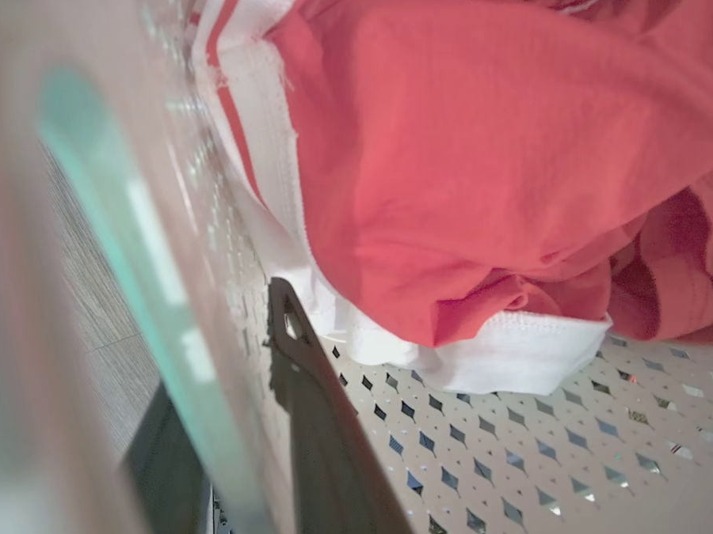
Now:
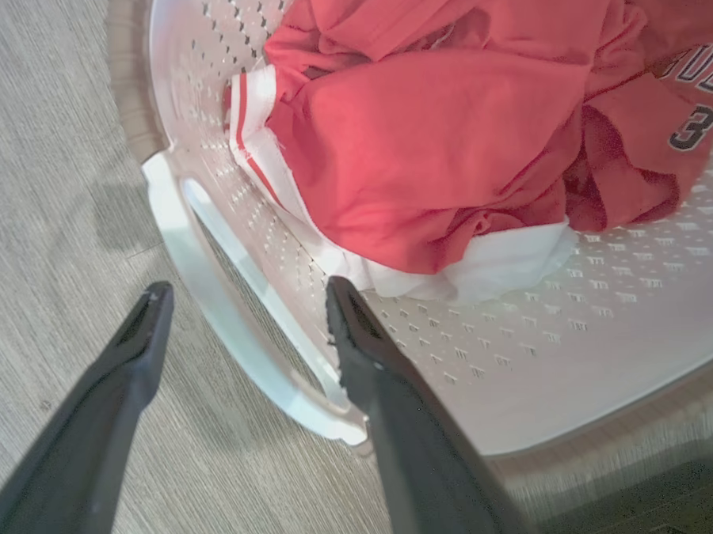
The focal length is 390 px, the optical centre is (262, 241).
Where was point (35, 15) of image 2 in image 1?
out of view
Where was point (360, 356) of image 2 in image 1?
on the gripper
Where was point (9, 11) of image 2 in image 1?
out of view
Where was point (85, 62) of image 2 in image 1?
out of view
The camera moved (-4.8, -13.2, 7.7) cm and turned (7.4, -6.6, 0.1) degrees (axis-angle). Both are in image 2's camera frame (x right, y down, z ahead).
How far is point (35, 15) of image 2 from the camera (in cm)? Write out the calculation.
In image 1: out of view, so can't triangulate
Depth by eye ≈ 24.4 cm
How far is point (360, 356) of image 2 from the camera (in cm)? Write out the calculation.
In image 1: it moves with the camera, so can't triangulate
Depth by eye ≈ 7.5 cm
